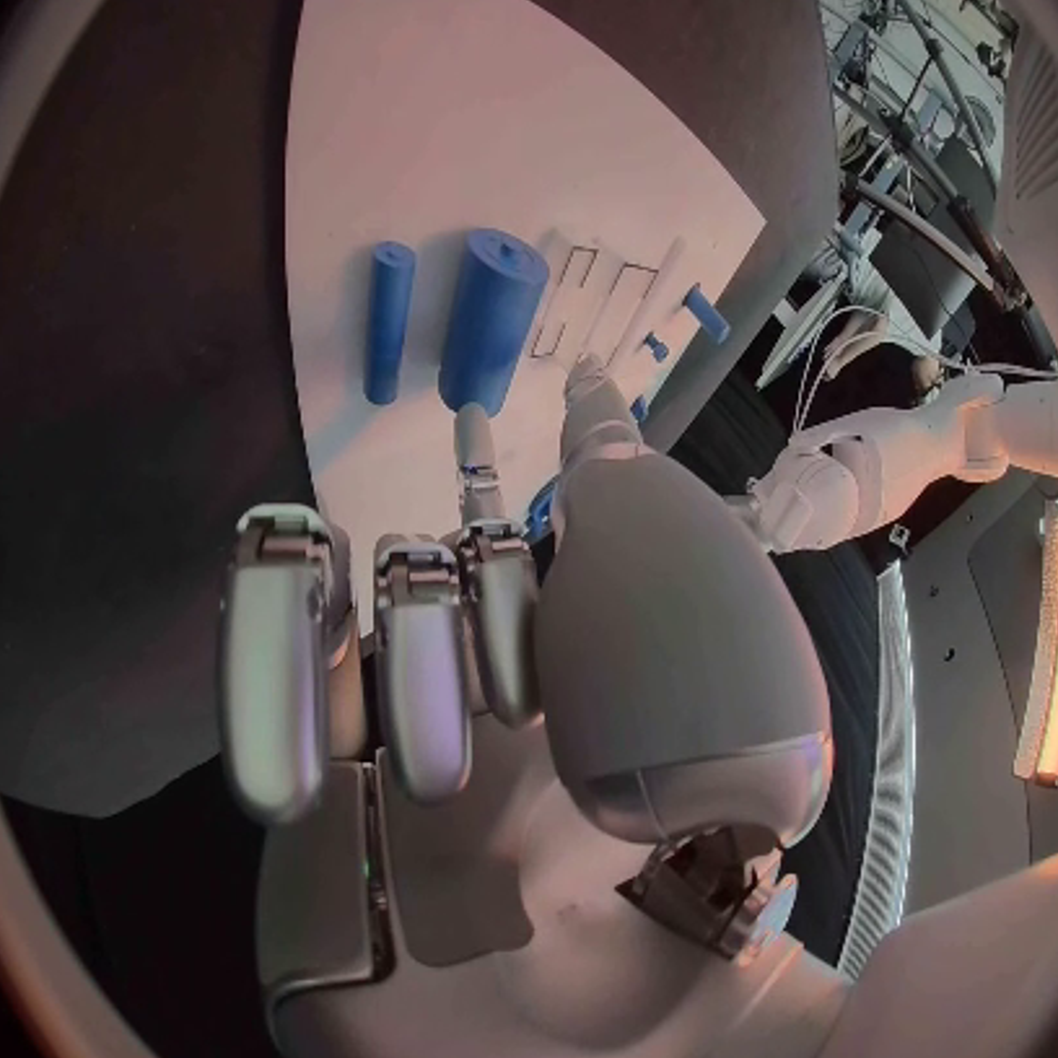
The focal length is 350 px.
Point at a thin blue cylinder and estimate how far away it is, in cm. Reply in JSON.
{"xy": [395, 320], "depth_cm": 10.6}
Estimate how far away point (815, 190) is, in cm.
29.6
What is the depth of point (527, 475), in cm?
32.4
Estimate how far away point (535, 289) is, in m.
0.114
